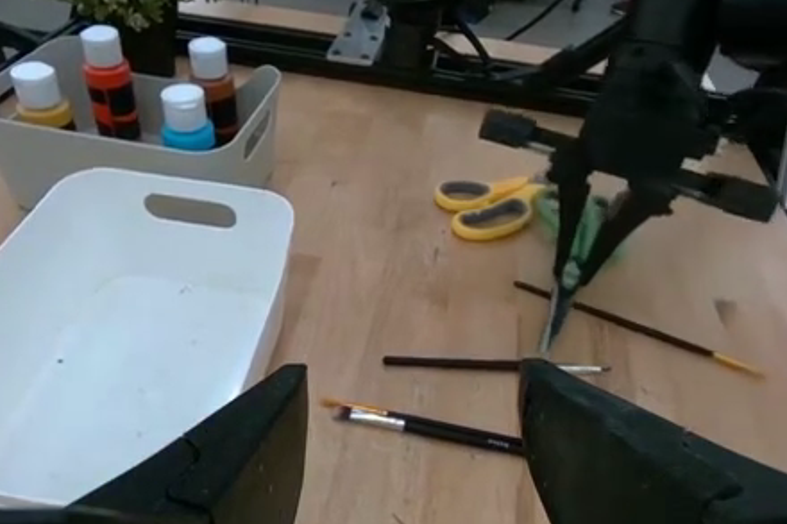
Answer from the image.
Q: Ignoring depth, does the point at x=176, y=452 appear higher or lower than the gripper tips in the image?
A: Lower
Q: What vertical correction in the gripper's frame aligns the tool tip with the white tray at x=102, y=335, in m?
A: Down 0.095 meters
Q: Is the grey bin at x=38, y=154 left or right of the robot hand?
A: Left
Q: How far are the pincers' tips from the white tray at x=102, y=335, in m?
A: About 0.290 meters
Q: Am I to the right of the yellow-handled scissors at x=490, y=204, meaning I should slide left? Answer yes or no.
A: No
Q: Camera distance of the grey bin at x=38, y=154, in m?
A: About 0.385 meters
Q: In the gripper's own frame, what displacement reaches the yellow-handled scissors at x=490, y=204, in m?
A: Right 0.098 meters; down 0.048 meters; forward 0.366 meters
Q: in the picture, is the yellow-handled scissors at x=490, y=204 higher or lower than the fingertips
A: Higher
